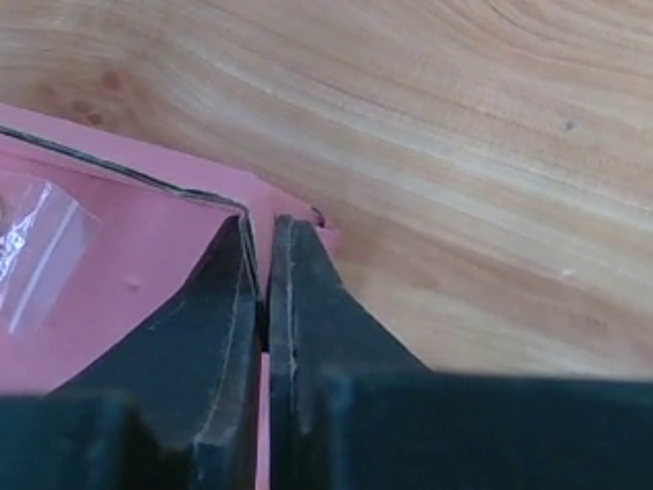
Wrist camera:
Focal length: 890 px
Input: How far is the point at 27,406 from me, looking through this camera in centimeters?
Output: 3.4 cm
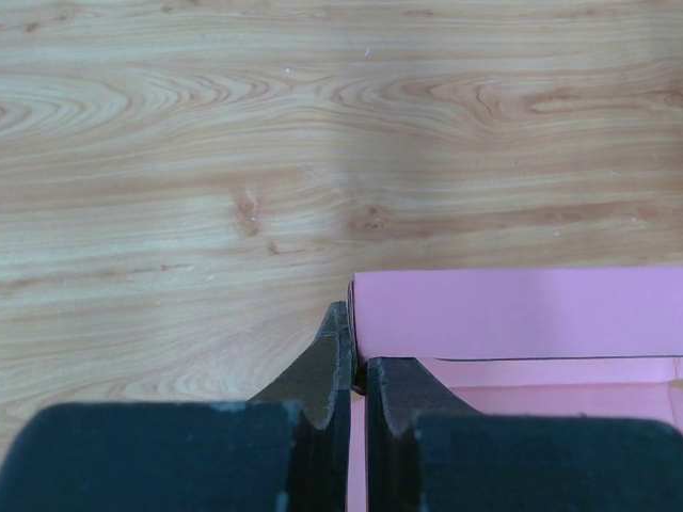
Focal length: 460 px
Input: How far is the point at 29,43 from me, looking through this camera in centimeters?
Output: 34.6 cm
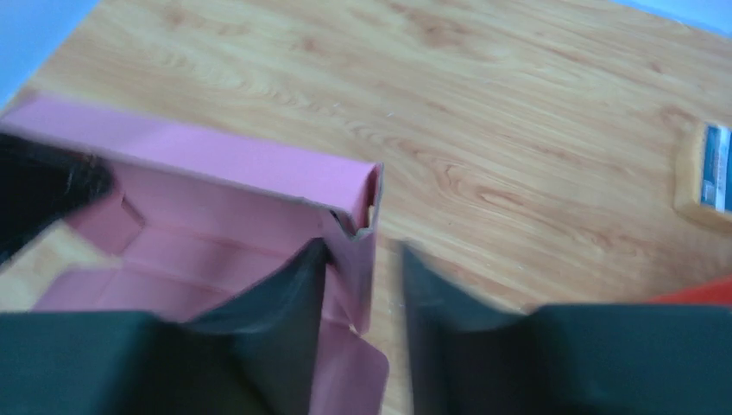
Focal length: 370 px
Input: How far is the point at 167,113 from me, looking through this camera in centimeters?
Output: 43.5 cm
